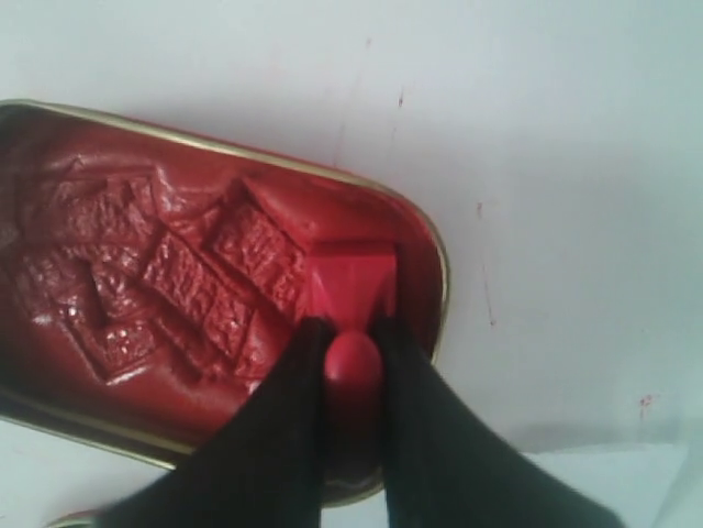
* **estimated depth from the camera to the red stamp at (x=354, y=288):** 10.9 cm.
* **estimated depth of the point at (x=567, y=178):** 16.4 cm.
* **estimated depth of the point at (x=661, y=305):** 16.9 cm.
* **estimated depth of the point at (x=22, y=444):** 16.9 cm.
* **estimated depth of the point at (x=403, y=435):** 9.0 cm.
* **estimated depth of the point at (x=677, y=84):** 16.2 cm.
